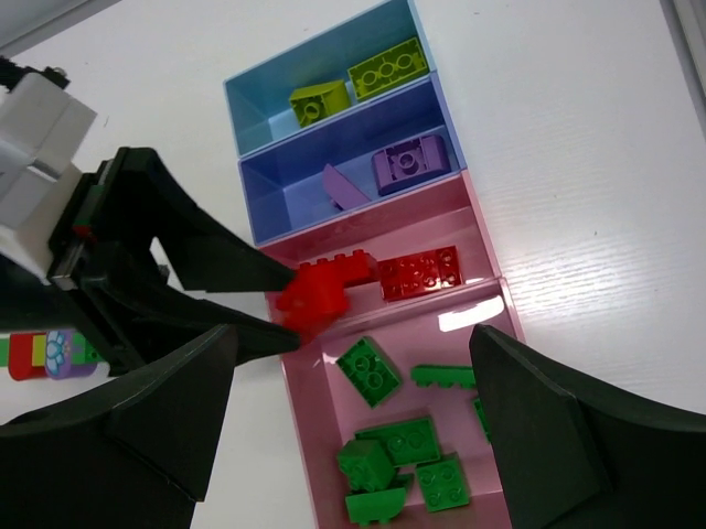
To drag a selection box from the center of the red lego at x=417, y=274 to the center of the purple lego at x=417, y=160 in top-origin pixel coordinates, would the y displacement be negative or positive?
negative
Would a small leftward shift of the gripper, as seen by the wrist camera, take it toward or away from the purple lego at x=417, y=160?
away from
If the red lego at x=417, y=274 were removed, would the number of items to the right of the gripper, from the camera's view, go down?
yes
